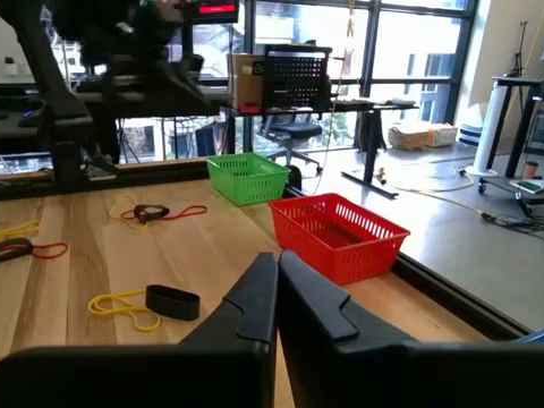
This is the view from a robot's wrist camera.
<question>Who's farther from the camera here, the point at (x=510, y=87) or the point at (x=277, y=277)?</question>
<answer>the point at (x=510, y=87)</answer>
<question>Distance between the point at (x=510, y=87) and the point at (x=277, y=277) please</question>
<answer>4.12 m</answer>
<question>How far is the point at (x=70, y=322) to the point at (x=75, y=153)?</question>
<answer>0.41 m</answer>
